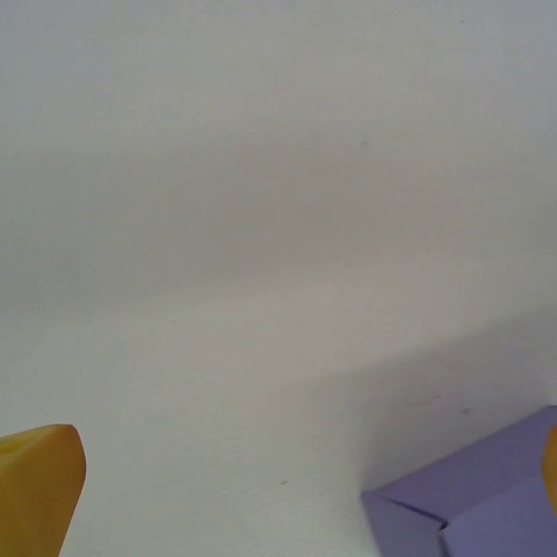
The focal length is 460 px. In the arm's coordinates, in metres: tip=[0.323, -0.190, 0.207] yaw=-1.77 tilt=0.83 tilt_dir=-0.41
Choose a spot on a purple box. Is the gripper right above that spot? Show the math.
Purple box: pixel (476, 504)
Spot straight below the gripper: (249, 444)
Offset right in the picture: about 0.086 m
Offset up in the picture: about -0.022 m
Picture right, in the arm's axes = (cos(yaw), sin(yaw)) = (cos(-1.77), sin(-1.77)) = (-0.198, -0.980)
Picture up, in the arm's axes = (-sin(yaw), cos(yaw)) = (0.980, -0.198)
Move = offset right * picture right + offset up * picture up = 0.086 * (-0.198, -0.980) + (-0.022) * (0.980, -0.198) = (-0.039, -0.080) m
Goal = tip + move = (0.323, -0.190) + (-0.039, -0.080) = (0.284, -0.270) m
Length of the move = sqrt((-0.039)^2 + (-0.080)^2) = 0.089 m
Lined up (within 0.02 m)? 0.089 >= 0.02, so no
